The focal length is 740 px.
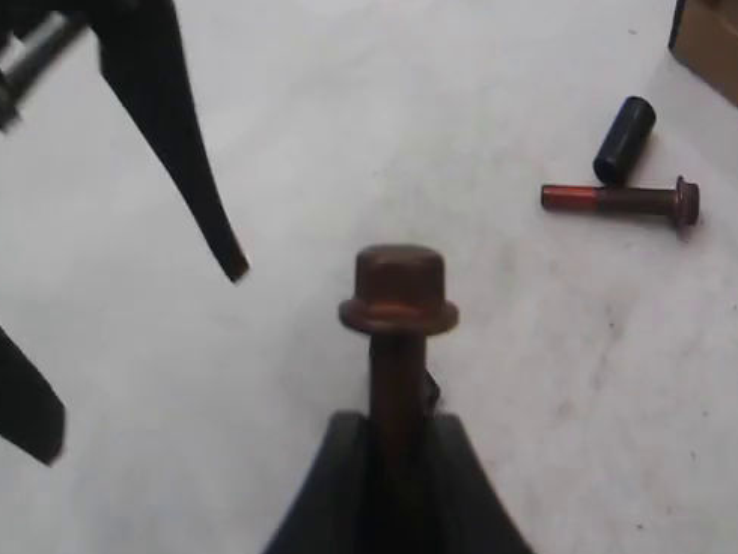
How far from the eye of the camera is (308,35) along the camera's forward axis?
0.38 m

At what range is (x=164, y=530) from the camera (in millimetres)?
317

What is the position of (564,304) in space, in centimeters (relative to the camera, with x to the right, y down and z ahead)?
(8.1, 1.2, 30.4)

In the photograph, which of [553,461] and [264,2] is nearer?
[553,461]

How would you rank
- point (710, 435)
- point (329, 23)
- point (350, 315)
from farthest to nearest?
point (329, 23)
point (710, 435)
point (350, 315)

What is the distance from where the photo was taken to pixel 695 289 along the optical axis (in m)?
0.30

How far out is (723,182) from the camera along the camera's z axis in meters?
0.30

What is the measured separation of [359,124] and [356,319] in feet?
0.85

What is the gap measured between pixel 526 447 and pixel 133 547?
16.5 centimetres

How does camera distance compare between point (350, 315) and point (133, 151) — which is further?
point (133, 151)

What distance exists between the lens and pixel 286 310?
33.4 cm

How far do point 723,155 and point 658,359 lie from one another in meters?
0.09

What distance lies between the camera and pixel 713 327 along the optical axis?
289 mm

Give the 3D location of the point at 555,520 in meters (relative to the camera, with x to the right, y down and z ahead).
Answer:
(0.069, 0.090, 0.279)

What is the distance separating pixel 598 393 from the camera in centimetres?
29.0

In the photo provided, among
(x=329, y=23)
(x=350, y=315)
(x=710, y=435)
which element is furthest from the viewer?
(x=329, y=23)

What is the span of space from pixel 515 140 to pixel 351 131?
0.08 m

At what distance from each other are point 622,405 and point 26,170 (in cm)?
31.1

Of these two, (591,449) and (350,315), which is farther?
(591,449)

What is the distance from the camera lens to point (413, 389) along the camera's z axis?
0.12m

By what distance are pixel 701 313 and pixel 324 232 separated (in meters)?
0.16

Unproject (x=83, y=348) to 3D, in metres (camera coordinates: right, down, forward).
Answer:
(-0.130, 0.032, 0.352)

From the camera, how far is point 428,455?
10.6cm
